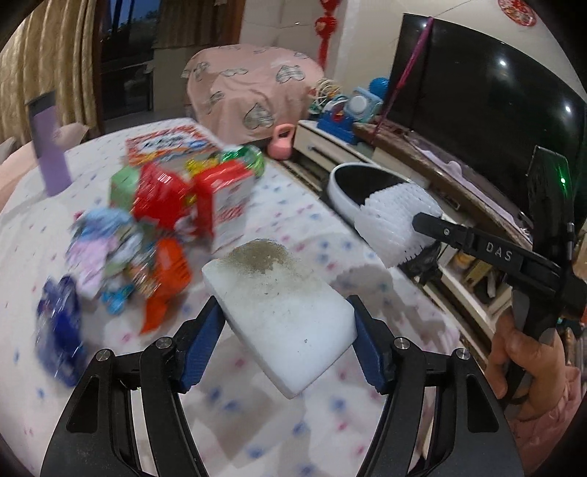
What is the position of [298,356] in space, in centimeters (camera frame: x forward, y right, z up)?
(8.4, 0.7, -4.7)

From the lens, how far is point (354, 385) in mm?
149

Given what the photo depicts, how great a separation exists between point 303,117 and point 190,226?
1518mm

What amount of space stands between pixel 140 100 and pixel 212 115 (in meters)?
2.38

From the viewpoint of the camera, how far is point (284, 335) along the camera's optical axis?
89mm

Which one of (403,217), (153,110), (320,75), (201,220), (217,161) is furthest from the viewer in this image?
(153,110)

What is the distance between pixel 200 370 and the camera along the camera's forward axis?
73mm

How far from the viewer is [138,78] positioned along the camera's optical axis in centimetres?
214.5

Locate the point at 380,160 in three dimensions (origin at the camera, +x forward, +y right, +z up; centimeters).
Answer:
(100.1, 48.9, 39.6)

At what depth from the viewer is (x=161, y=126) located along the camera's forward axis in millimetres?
510

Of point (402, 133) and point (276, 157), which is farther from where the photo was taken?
point (276, 157)

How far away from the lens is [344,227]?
0.28 m

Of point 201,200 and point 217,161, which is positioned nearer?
point 201,200

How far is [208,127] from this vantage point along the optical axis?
1.34 m

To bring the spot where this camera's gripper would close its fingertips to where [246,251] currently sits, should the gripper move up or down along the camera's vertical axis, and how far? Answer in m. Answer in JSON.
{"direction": "up", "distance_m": 0.029}

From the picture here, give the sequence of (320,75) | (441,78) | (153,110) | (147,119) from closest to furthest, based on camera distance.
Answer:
(441,78) < (320,75) < (147,119) < (153,110)

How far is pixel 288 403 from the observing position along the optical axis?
0.440 feet

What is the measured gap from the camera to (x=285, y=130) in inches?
57.62

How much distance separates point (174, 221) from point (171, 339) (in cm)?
13.7

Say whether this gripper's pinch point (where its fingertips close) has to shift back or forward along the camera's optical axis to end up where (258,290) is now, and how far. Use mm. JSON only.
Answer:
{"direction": "back", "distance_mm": 27}

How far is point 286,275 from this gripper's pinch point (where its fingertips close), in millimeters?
27

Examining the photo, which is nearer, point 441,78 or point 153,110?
point 441,78

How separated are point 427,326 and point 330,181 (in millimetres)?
235

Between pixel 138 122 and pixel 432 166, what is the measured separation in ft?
10.10

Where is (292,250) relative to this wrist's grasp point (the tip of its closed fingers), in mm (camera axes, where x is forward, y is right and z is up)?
(119, 12, 24)

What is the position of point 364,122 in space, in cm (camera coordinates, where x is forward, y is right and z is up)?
(113.8, 48.5, 69.7)

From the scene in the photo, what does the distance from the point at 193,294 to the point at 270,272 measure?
0.11m
